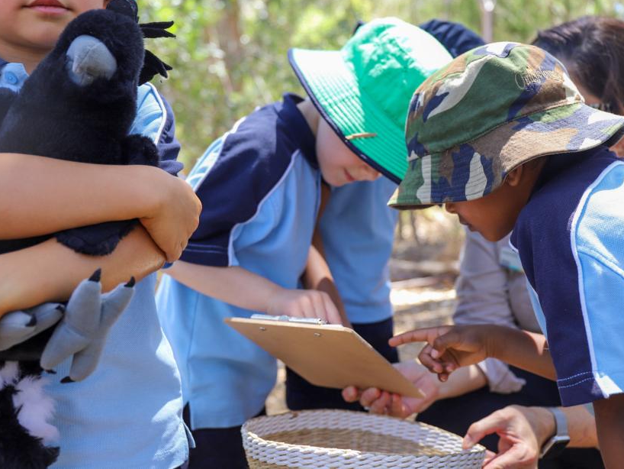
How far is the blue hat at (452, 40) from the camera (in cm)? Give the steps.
Endpoints: (419, 24), (485, 43)
True size ~ 21.4 cm
Size in the image = sqrt((485 - 419)**2 + (43 - 24)**2) = 69 px
Focal length ~ 800 px
Depth = focal length * true size / size in the image = 800 * 21.4 / 69 = 248.1 cm
